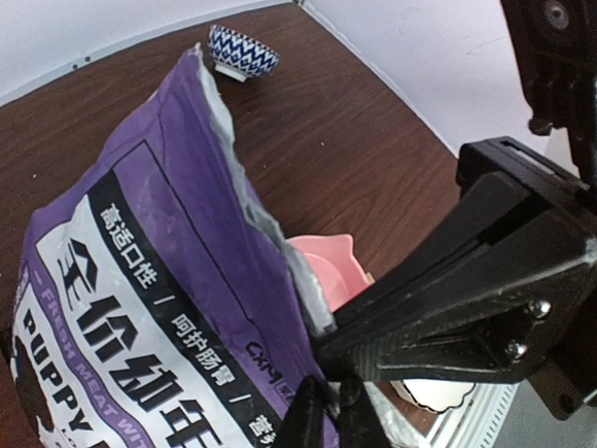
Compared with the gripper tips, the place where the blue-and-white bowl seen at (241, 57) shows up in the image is higher.
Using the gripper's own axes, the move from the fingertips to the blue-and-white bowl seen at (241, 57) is 12 centimeters to the left, 10 centimeters up and 41 centimeters forward.
